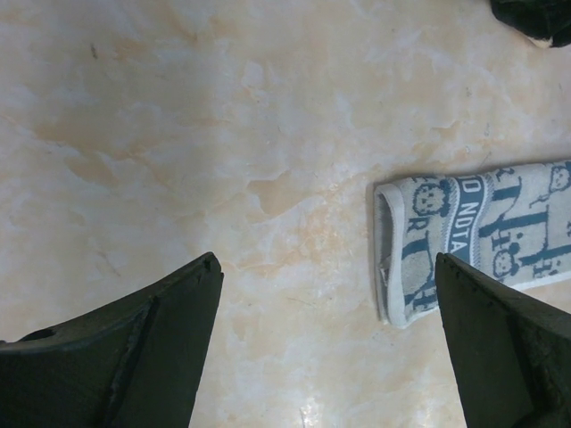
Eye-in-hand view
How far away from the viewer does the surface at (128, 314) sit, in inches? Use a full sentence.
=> The depth of the surface at (128, 314) is 3.6in.
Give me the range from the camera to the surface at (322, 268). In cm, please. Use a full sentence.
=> The surface at (322, 268) has a depth from the camera of 29.2cm.
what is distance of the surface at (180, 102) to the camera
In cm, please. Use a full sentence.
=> From the lens, the surface at (180, 102) is about 24.3cm away.
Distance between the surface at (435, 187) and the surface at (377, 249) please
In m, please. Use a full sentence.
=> The distance separating the surface at (435, 187) and the surface at (377, 249) is roughly 0.066m.
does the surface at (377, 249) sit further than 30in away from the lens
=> nope
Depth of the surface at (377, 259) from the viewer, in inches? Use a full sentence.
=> The range from the camera to the surface at (377, 259) is 11.8in.
